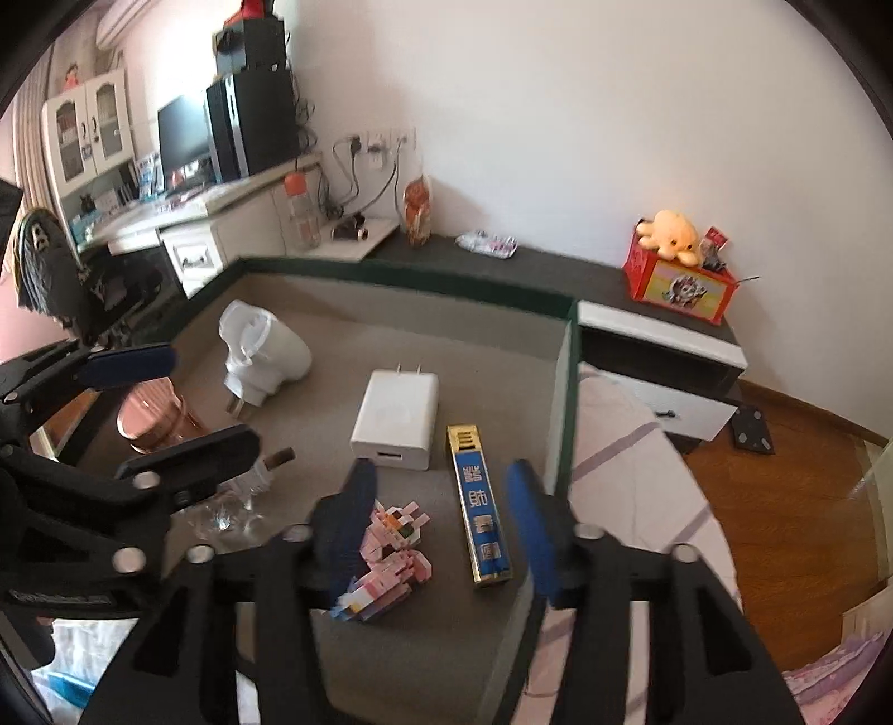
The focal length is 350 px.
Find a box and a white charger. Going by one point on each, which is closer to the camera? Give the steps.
Box: pixel (690, 290), depth ≈ 77.4 cm
White charger: pixel (392, 434), depth ≈ 16.8 cm
Depths: 16.8 < 77.4
Closer to the camera: white charger
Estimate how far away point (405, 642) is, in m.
0.118
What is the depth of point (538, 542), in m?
0.080
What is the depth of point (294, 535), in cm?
7.3
